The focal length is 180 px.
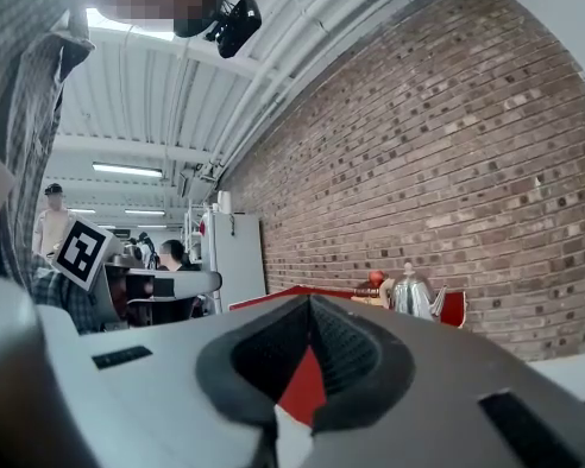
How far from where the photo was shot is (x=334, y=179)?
1.16 metres

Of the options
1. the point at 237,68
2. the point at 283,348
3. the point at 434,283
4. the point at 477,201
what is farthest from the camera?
the point at 237,68

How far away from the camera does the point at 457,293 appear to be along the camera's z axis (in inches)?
23.76

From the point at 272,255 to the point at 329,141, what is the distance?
1220 millimetres

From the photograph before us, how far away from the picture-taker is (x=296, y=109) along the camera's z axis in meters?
1.46

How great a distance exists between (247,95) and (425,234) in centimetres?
177.5

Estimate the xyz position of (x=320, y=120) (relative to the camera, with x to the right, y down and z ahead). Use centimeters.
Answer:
(20.9, -89.3, 122.7)

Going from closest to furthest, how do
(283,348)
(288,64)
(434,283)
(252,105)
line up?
(283,348) → (434,283) → (288,64) → (252,105)

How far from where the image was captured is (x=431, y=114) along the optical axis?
61.3 centimetres

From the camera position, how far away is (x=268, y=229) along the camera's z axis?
1.92 m

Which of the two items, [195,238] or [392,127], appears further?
[195,238]

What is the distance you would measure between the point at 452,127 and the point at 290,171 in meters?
1.27

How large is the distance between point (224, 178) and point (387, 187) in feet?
10.33

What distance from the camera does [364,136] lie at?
3.087 feet

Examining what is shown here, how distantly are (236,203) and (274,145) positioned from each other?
1271 mm

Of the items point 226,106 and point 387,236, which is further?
point 226,106

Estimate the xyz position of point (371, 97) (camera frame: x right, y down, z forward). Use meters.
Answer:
(0.486, -0.845, 0.859)

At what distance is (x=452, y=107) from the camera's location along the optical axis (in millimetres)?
521

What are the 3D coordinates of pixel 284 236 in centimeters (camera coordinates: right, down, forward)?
(-7.3, 2.9, 167.7)

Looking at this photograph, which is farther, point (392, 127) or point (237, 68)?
point (237, 68)

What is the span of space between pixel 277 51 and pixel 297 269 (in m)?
1.76

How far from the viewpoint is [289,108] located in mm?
1551

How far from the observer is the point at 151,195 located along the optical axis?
4.18m
